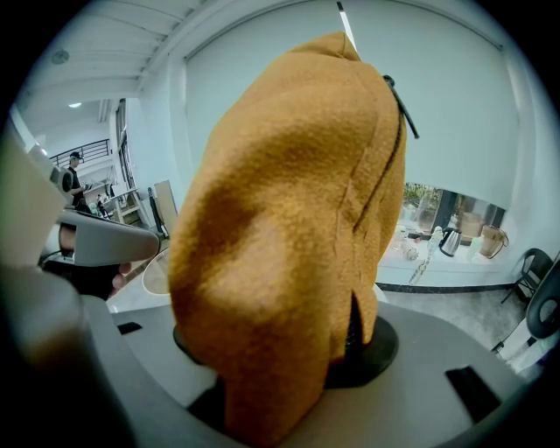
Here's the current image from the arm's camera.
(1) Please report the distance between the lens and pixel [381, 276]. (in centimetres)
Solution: Its depth is about 87.6 centimetres.
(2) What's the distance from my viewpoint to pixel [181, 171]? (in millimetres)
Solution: The depth is 1265 millimetres.
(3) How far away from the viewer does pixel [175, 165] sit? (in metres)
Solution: I'd say 1.208 metres.
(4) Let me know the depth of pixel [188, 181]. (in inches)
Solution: 53.9 inches.
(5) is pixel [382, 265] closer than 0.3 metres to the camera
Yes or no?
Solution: No
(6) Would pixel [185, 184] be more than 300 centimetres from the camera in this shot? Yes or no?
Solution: No
